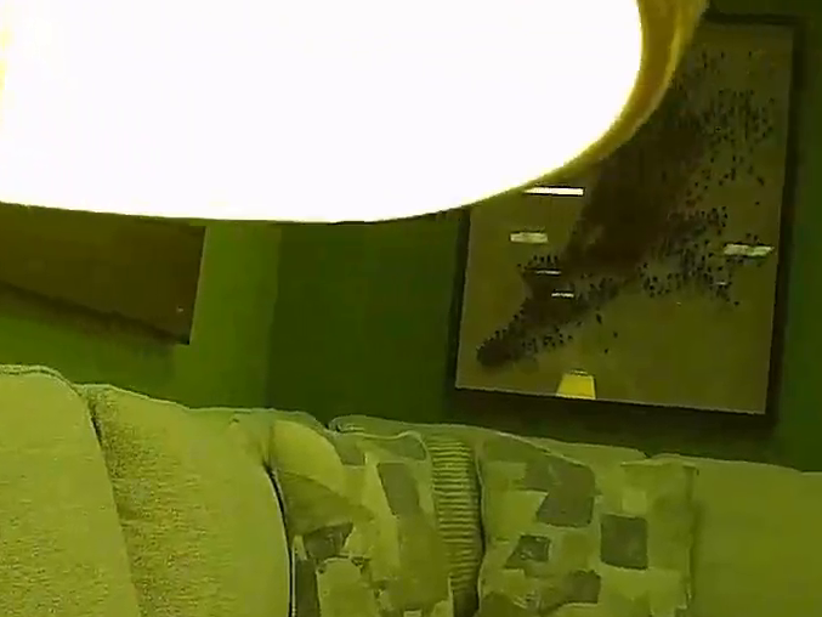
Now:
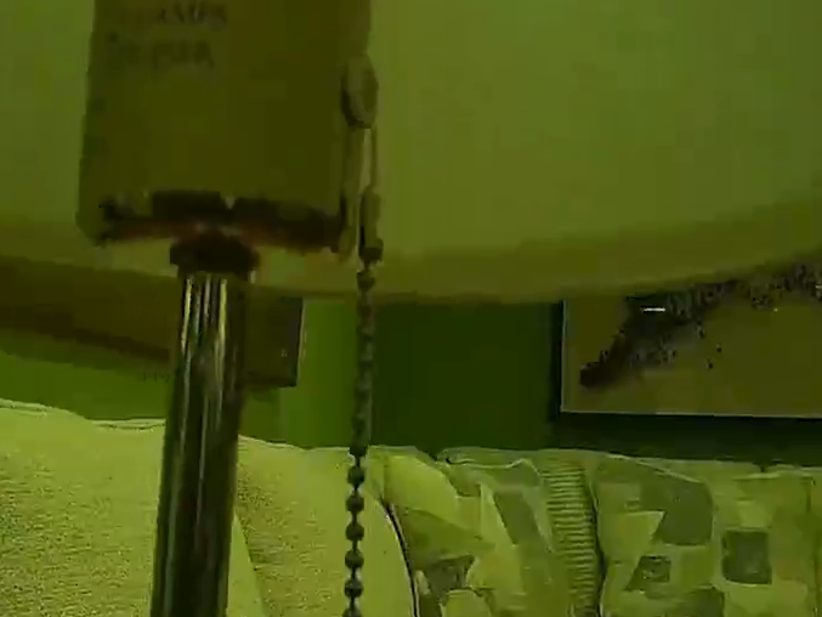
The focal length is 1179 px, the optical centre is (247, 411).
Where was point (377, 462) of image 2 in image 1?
[262, 425]
